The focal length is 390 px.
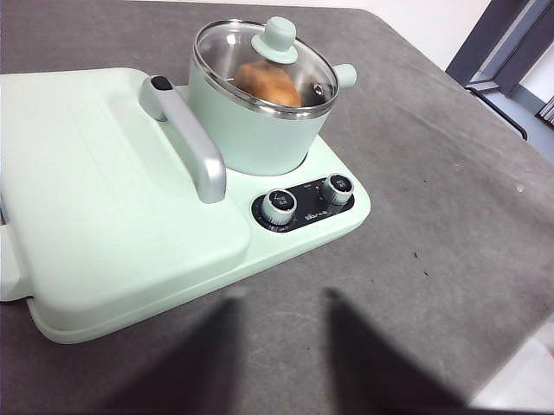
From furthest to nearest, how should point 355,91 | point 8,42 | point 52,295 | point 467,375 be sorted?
point 355,91
point 8,42
point 467,375
point 52,295

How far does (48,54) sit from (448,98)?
747 millimetres

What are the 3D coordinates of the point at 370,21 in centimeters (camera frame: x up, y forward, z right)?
(47.4, 100.0, 21.9)

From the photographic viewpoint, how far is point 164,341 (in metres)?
0.340

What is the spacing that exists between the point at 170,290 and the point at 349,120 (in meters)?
0.468

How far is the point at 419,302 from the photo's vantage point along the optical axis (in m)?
0.461

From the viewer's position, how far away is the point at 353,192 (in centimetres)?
45.6

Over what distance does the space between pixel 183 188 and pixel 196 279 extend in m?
0.081

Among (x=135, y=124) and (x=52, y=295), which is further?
(x=135, y=124)

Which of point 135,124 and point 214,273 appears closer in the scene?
point 214,273

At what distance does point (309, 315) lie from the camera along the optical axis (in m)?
0.401

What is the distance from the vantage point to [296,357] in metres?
0.368

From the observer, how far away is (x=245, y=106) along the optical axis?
0.362 m

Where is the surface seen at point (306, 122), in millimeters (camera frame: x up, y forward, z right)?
(85, 387, 23)

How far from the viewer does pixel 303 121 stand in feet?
1.256

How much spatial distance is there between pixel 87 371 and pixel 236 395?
0.119 metres

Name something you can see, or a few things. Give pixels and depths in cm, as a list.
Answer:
- table [450, 226]: 57.2 cm
- potato [267, 83]: 40.0 cm

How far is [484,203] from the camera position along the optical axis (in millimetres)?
638
